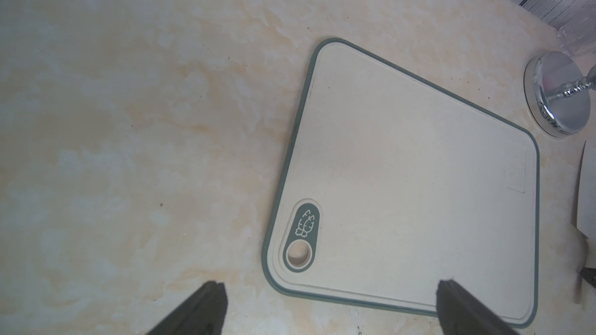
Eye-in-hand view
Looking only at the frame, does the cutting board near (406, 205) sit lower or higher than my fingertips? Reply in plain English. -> In the frame, the cutting board near (406, 205) appears higher than the fingertips.
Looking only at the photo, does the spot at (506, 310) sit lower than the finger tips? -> Yes.
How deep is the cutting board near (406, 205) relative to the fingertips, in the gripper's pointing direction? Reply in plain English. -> The axial distance from the jaws to the cutting board near (406, 205) is 16.0 cm.
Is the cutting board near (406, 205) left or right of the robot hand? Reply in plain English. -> From the hand's current position, the cutting board near (406, 205) is to the right.
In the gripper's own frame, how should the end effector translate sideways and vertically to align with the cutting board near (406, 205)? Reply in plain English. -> The alignment correction needed for the cutting board near (406, 205) in the end effector's frame is 11.0 cm to the right and 9.6 cm down.
